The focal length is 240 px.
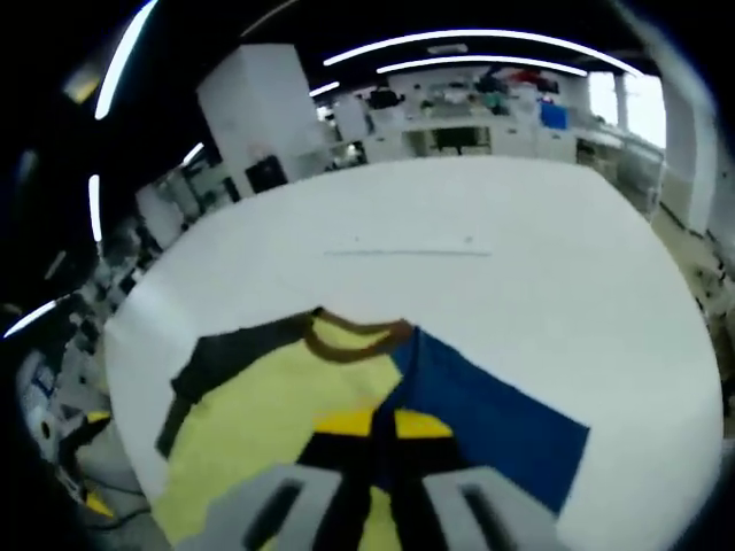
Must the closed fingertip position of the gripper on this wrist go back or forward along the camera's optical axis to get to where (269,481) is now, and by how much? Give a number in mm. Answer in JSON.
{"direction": "back", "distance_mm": 78}

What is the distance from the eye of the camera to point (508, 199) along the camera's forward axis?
44.1 cm

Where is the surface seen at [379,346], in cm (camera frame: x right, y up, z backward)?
(0.2, -5.4, -26.4)

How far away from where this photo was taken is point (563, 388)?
170 millimetres

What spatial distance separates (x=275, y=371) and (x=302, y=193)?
775 millimetres

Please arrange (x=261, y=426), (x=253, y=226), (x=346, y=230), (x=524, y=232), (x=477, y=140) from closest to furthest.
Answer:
1. (x=261, y=426)
2. (x=524, y=232)
3. (x=346, y=230)
4. (x=253, y=226)
5. (x=477, y=140)

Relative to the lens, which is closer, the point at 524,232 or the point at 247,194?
the point at 524,232

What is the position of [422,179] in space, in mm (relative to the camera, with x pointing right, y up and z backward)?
(125, 335, -621)

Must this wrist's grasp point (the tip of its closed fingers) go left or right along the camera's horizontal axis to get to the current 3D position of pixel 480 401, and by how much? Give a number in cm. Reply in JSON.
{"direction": "right", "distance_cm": 8.1}

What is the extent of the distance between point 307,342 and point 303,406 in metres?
0.087

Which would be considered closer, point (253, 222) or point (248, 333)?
point (248, 333)

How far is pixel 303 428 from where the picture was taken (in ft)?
0.688

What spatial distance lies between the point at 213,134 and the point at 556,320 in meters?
3.536

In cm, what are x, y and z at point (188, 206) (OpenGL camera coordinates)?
(-440.3, 213.6, -405.8)

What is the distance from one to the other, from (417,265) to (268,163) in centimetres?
253.5

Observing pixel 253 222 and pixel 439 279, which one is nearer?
pixel 439 279

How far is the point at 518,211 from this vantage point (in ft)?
1.301

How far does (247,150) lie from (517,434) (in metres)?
3.107

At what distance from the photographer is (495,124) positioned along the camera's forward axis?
148.5cm

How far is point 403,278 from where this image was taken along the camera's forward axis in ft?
1.115

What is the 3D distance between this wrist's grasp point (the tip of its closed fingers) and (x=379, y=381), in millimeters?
108

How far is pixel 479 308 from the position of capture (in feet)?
0.880

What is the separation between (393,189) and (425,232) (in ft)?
0.872

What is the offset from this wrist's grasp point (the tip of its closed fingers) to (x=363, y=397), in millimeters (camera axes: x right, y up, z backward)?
(-25, -43, -95)

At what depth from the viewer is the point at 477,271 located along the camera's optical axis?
0.312 metres

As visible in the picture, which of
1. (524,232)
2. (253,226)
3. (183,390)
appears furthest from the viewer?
(253,226)

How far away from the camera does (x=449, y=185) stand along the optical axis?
550 millimetres
